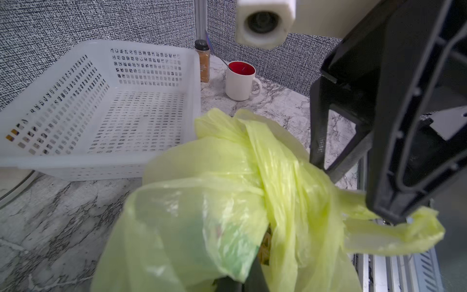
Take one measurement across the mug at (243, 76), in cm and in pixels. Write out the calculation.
True span ≈ 10.9 cm
Edges: (243, 100), (244, 62)
Span in pixels = √((244 - 243)² + (100 - 62)²) = 38 px
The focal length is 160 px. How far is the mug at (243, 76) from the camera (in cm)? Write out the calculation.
Depth = focal length × true span / span in pixels = 160 × 10.9 / 38 = 45.9 cm
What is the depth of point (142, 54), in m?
0.405
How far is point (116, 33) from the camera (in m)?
0.450
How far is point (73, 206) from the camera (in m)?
0.253
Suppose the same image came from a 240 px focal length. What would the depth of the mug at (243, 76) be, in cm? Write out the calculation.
Depth = focal length × true span / span in pixels = 240 × 10.9 / 38 = 68.8 cm
